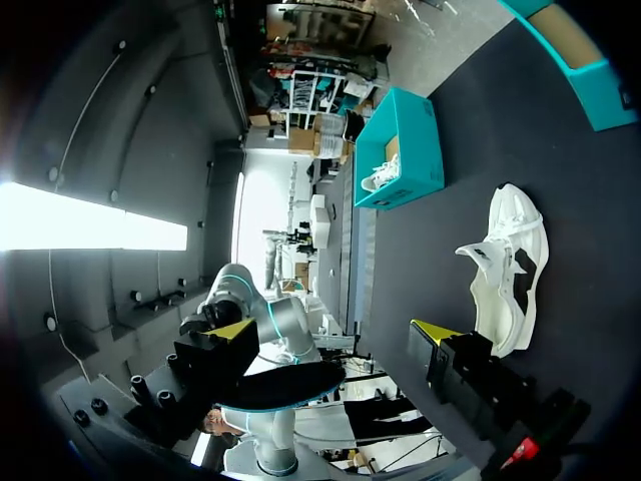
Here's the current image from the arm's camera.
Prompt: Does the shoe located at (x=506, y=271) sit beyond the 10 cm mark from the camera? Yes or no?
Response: Yes.

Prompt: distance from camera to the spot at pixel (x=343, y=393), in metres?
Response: Roughly 3.860 m.

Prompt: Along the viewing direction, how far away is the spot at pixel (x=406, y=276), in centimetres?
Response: Roughly 67.1 cm.

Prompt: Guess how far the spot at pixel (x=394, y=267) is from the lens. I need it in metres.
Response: Roughly 0.760 m.

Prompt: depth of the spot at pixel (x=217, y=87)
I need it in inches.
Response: Roughly 99.2 in.

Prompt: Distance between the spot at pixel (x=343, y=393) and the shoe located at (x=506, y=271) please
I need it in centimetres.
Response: Roughly 486.1 cm.

